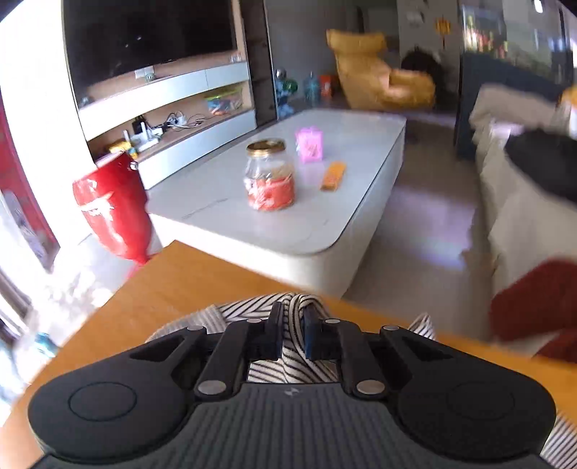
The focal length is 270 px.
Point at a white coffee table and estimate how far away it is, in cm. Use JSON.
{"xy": [324, 224], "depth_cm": 54.7}
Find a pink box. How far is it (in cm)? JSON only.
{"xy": [309, 144], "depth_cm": 77.0}
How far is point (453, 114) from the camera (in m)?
2.879
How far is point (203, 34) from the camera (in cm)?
172.5
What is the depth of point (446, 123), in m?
2.574
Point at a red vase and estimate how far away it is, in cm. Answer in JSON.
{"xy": [111, 205], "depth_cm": 70.3}
